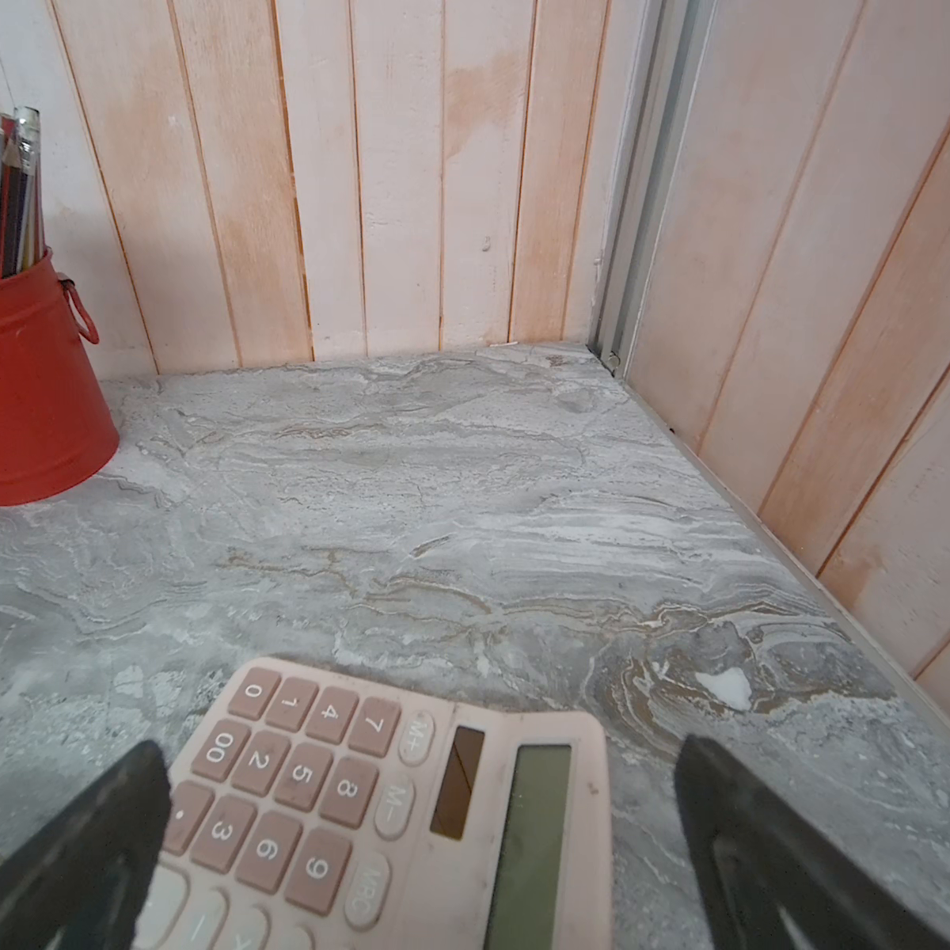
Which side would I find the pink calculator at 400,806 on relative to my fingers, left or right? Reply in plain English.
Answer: Compared with the jaws, the pink calculator at 400,806 is off to the left.
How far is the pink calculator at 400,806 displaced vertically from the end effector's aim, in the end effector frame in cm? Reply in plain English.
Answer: For the arm to point straight at the pink calculator at 400,806, its up/down shift in the gripper's own frame is 7.7cm down.
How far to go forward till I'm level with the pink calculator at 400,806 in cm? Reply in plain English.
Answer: Along where the gripper points, the separation between its tips and the pink calculator at 400,806 is 4.4cm.
